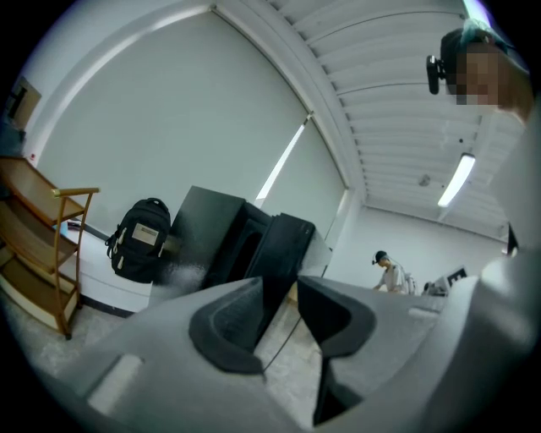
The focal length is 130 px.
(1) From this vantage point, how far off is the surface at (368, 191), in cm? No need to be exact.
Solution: Its depth is about 263 cm.
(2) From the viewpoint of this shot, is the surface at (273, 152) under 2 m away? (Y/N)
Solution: Y
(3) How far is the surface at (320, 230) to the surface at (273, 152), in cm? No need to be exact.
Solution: Roughly 149 cm.
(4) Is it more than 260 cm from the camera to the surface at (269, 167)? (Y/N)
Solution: N
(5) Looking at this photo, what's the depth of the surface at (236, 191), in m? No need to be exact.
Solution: 1.02 m.
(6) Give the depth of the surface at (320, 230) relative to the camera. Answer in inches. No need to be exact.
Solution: Looks like 82 in.
